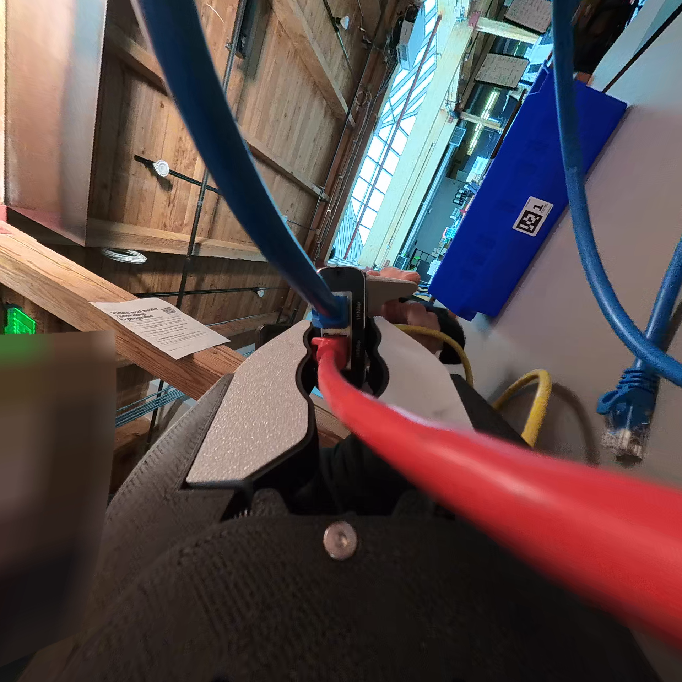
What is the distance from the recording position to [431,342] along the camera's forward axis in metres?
0.268

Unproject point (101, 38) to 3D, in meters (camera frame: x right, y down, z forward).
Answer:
(-0.919, -1.162, 1.099)

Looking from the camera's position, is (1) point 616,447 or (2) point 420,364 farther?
(1) point 616,447

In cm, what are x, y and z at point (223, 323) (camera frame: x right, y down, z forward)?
(-187.0, -28.0, 455.8)

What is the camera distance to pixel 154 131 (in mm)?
2448

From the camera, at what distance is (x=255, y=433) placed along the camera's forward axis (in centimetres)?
7.4

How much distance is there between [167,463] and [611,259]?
0.284 meters

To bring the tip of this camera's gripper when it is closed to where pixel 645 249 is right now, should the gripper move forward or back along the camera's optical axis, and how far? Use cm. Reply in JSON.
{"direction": "forward", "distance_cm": 3.0}

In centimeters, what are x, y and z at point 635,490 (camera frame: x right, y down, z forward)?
(3.5, 1.8, 3.4)

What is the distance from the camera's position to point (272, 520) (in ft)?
0.173

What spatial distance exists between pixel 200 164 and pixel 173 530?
3.756 meters

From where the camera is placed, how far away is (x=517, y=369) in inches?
10.36

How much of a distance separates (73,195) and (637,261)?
75.10 inches

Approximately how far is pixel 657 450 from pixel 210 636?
0.517 ft

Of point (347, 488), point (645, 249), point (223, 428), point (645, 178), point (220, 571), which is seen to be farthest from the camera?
point (347, 488)

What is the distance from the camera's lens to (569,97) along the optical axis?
0.460 ft

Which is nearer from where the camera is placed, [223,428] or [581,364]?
[223,428]

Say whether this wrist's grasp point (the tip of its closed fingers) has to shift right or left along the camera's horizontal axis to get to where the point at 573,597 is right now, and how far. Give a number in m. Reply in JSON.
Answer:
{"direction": "right", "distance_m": 0.038}

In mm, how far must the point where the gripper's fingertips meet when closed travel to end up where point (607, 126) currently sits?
420

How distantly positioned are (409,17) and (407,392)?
5958 millimetres

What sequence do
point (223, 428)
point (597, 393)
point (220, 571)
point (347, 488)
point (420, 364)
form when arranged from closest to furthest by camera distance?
point (220, 571)
point (223, 428)
point (420, 364)
point (597, 393)
point (347, 488)

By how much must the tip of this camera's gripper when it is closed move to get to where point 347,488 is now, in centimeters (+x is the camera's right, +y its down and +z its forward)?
(0.9, 21.0, 24.6)

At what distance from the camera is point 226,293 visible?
432.4 centimetres

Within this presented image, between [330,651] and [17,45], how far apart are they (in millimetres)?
2230

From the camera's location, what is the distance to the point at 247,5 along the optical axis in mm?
2257

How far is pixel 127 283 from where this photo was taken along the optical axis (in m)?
2.828

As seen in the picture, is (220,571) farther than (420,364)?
No
